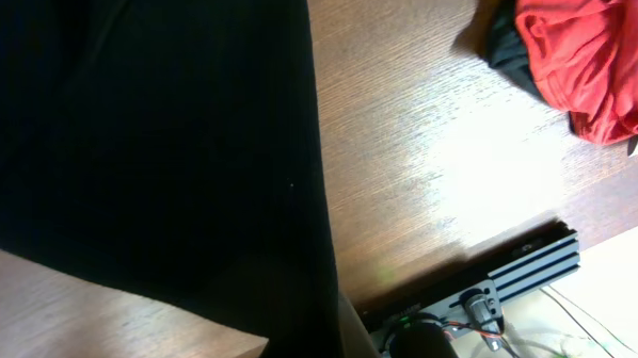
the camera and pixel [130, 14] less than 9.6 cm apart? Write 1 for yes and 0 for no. 0
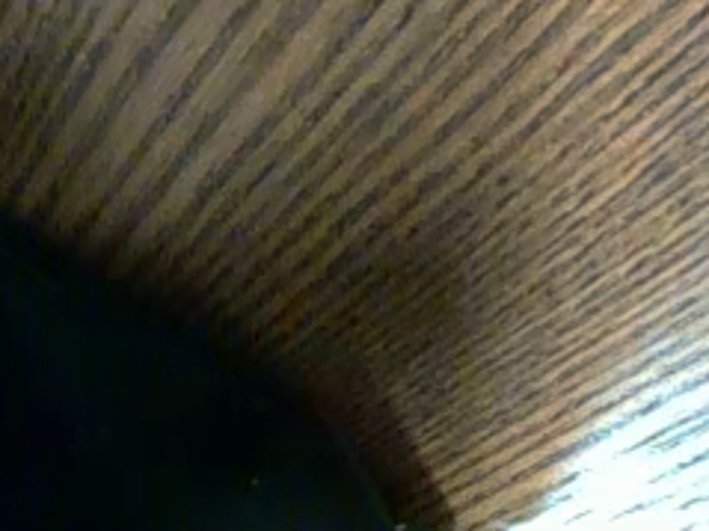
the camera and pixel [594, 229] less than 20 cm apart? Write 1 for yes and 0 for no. 1
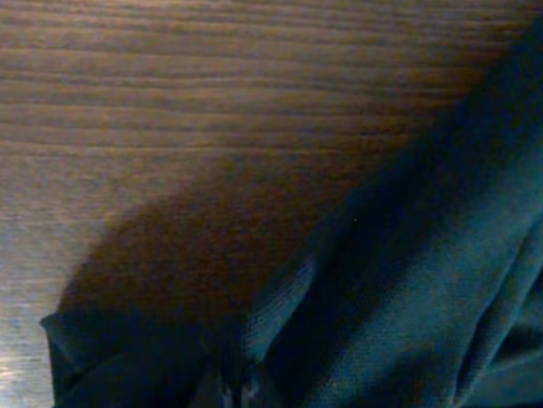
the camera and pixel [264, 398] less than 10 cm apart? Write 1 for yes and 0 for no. 1
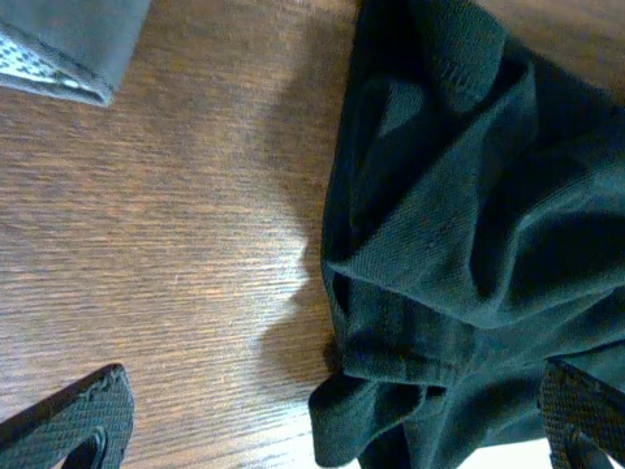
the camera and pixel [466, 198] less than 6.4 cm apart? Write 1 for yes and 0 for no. 0
